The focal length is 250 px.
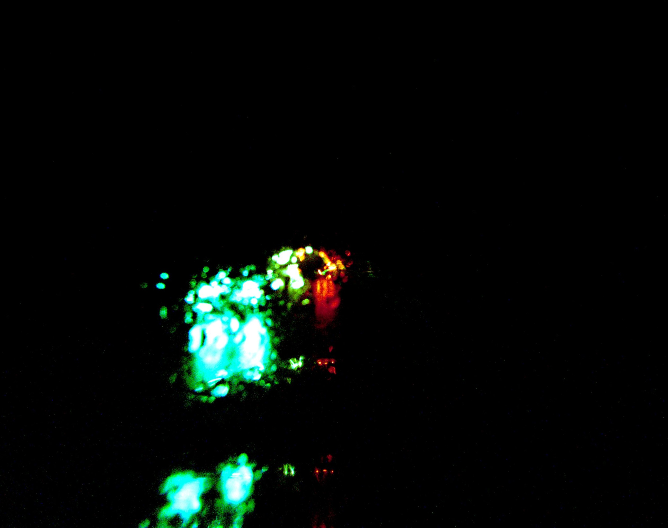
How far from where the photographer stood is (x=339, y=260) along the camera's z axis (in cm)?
5550

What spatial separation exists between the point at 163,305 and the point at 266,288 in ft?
12.2

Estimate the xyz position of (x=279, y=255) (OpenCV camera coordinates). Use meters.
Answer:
(-19.04, -2.19, 79.91)

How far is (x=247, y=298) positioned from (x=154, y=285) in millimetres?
4098

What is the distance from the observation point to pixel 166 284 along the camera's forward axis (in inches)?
426

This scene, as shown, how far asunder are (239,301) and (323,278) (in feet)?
55.0

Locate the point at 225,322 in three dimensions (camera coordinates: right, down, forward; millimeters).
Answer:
(-4119, 2154, 9096)

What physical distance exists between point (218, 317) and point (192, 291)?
6.81 meters

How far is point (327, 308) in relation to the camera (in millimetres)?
8322

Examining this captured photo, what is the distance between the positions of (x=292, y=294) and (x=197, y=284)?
5.41m

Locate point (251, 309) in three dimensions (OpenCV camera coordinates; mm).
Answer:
(-3161, 1670, 9061)

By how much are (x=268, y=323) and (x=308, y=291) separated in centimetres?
690

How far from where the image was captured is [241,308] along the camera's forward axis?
30.4 feet

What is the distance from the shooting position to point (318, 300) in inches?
400

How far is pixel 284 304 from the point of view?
9.41 meters

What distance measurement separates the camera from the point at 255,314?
7701 millimetres

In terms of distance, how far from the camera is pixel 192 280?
1308 cm

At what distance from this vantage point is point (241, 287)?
933 centimetres
